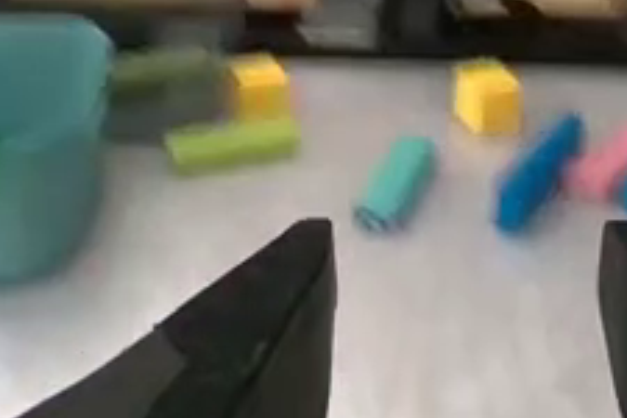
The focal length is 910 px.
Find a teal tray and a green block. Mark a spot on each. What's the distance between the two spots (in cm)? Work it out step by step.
Teal tray: pixel (1, 79), depth ≈ 50.1 cm
Green block: pixel (204, 149), depth ≈ 50.4 cm
Gap across the image ≈ 12.0 cm
Depth gap = 50.4 - 50.1 = 0.3 cm
Total distance = √(gap across the image² + depth gap²) = √(12.0² + 0.3²) = 12.0 cm
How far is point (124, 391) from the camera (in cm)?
6.5
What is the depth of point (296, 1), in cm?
69.4
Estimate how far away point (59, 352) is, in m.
0.381
